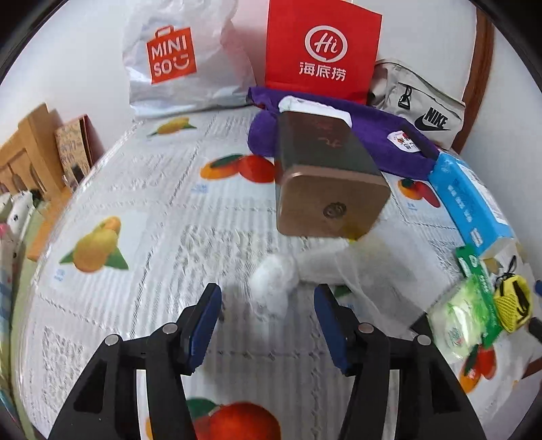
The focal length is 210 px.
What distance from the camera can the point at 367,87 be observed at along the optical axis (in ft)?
1.08

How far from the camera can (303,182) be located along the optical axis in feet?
0.42

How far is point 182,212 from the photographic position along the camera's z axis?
0.18 meters

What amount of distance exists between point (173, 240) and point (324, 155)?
134 mm

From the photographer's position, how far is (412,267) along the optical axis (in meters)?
0.16

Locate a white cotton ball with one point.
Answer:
(274, 276)

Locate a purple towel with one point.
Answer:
(383, 142)

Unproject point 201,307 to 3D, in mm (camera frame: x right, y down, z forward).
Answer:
(-31, 33, 89)

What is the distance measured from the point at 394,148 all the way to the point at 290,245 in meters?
0.21

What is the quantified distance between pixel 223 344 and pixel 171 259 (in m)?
0.07

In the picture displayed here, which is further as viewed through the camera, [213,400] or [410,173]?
[410,173]

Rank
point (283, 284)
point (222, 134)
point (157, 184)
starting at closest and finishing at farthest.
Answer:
point (283, 284)
point (157, 184)
point (222, 134)

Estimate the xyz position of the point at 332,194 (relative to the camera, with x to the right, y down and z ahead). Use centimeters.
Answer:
(4.4, -2.8, 13.5)

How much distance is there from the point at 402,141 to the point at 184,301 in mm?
427

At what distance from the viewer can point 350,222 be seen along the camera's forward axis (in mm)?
157

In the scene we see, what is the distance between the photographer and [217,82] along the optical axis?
0.921 feet

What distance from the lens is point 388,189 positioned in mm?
130

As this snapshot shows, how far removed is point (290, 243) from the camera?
0.545 ft

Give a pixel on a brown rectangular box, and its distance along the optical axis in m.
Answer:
(325, 179), 0.126 m

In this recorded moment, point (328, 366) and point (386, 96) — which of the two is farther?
point (386, 96)
